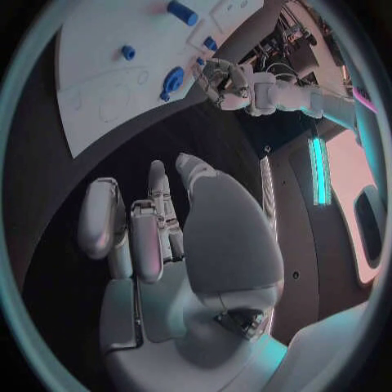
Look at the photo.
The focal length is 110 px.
Which one is less deep in the scene, the point at (106, 127) or the point at (167, 83)?
the point at (106, 127)
Now determine: the point at (258, 139) or the disc at pixel (173, 81), which is farther from the camera?
the point at (258, 139)
What's the straight distance from the disc at pixel (173, 81) over to the point at (268, 196)?
2.375 meters
Depth estimate for the point at (125, 108), please.
0.168 meters
What's the depth of the point at (131, 103) in this frame?
0.172 meters
In this photo, does the point at (255, 140) lie less than 6 meters from the point the shot was taken from? Return a boolean.
true
Checking: how far is the point at (268, 196) from my camera right now?
1.963 meters
